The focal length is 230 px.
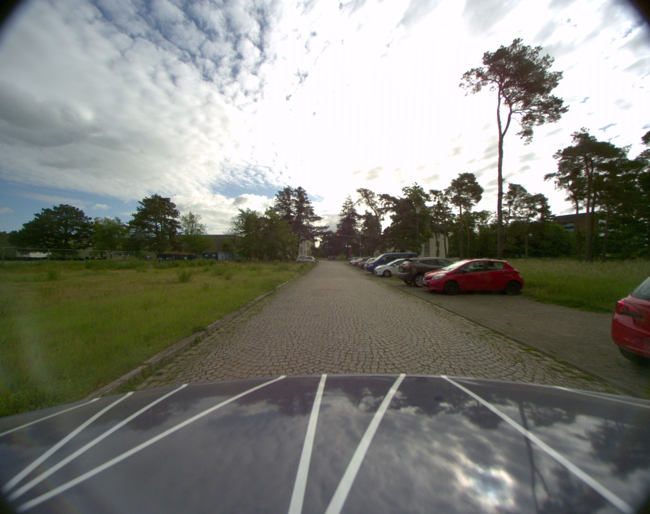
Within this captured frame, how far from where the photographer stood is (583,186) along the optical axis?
108ft

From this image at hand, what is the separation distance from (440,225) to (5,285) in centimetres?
8285

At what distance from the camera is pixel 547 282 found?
10.7 meters

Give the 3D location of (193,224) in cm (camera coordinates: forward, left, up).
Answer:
(6834, 3873, 947)

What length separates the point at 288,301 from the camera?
8.67 meters

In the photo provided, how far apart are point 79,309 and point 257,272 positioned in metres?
12.7

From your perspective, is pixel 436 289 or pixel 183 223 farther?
pixel 183 223

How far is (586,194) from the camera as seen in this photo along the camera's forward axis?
34.1 meters

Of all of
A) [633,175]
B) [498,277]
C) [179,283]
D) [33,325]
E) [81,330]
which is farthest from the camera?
[633,175]

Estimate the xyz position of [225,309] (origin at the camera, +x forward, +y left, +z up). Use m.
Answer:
(6.59, 2.82, -1.51)

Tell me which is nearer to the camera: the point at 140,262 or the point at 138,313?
the point at 138,313

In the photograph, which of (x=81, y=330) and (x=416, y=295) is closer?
(x=81, y=330)

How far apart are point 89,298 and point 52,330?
5150mm

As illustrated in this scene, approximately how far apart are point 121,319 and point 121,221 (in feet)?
276

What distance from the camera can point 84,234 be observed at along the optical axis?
6869cm

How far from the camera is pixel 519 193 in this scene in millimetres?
64004

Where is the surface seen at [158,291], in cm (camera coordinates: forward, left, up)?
(1033, 738, -153)

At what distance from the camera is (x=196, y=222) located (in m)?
66.6

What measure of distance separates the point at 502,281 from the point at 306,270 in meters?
18.0

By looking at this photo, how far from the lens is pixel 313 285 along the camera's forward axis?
1328 centimetres

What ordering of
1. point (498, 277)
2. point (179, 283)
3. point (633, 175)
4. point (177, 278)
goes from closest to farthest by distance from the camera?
1. point (498, 277)
2. point (179, 283)
3. point (177, 278)
4. point (633, 175)

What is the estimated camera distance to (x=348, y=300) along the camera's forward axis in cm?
896

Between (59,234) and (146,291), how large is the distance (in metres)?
88.0
